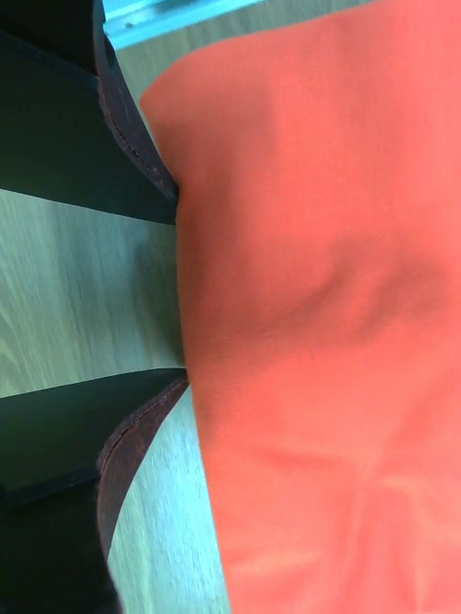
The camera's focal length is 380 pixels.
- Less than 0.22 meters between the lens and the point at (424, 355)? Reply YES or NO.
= YES
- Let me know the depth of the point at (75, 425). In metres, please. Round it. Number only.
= 0.08
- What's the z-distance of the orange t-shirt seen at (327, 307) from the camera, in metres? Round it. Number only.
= 0.13
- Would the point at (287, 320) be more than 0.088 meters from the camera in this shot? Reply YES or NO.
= YES
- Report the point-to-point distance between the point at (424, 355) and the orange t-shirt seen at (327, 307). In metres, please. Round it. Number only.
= 0.04
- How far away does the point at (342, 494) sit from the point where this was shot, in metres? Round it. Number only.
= 0.14
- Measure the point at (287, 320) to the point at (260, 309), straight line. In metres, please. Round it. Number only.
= 0.01
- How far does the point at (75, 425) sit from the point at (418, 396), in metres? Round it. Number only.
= 0.11
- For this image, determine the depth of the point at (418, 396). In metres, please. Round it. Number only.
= 0.13
